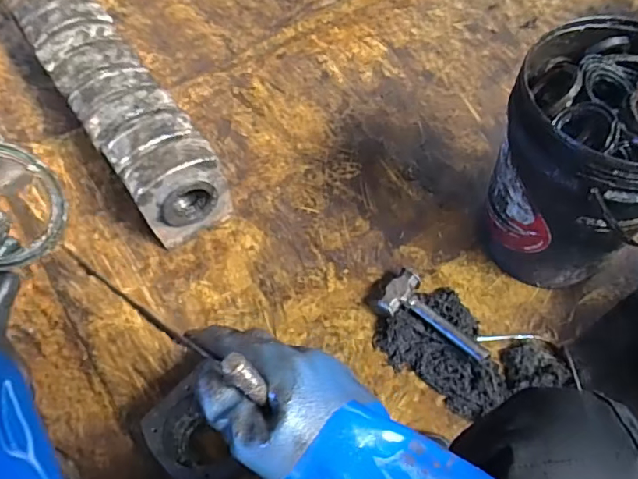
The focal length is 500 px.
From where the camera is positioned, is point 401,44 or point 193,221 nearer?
point 193,221

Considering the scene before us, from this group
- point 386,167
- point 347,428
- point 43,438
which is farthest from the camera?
point 386,167

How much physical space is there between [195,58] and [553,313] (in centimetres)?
104.4

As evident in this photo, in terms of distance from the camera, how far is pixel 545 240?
2.687 feet

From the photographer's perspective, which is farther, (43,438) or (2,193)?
(2,193)

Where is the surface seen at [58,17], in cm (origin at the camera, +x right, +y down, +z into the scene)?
(-53.3, -45.3, 114.2)

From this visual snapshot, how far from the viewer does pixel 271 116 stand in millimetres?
1235

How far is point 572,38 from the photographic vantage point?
0.80 metres

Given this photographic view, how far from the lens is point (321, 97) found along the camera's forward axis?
1.25m

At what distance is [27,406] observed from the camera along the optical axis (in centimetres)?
33.2

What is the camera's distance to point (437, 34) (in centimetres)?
137.0

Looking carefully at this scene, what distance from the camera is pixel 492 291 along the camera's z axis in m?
0.96

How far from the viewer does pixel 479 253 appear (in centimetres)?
101.1

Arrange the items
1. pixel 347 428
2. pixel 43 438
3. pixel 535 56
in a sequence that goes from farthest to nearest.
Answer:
pixel 535 56
pixel 43 438
pixel 347 428

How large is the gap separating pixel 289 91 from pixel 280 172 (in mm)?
245

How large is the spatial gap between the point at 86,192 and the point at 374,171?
2.036 feet

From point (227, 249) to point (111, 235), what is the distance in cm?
24.2

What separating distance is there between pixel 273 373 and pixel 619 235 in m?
0.68

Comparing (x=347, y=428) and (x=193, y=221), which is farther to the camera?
(x=193, y=221)

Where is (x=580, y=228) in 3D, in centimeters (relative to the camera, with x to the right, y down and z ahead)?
(42.1, -1.7, 77.7)

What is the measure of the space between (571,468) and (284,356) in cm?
20.9

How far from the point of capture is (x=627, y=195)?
678 mm

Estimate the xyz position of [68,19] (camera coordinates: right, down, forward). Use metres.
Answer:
(-0.512, -0.450, 1.141)
